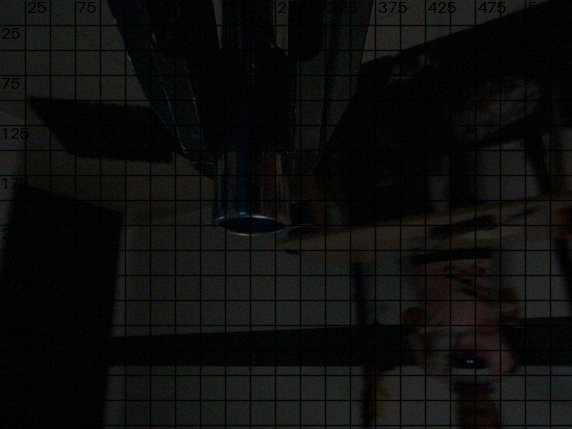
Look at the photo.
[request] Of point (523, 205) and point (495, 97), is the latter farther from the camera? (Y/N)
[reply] Y
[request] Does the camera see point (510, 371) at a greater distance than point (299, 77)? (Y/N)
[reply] Y
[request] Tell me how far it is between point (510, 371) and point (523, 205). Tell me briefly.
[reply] The vector from point (510, 371) to point (523, 205) has a length of 29.1 in.
